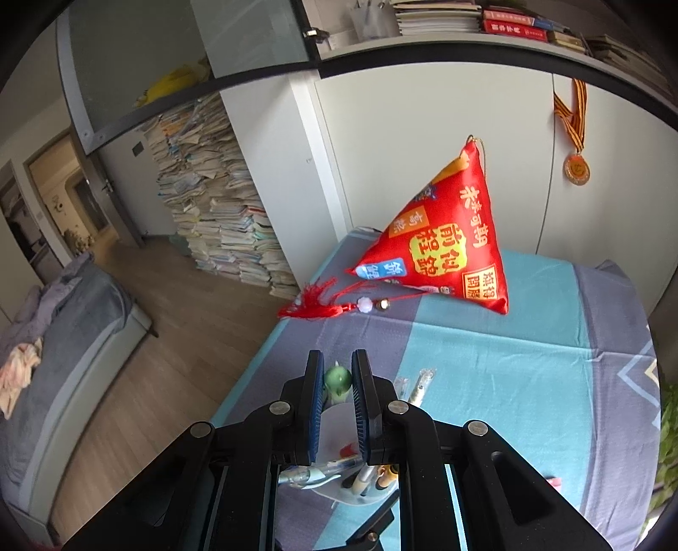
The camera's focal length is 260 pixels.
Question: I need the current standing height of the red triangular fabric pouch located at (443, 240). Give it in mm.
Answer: approx. 165 mm

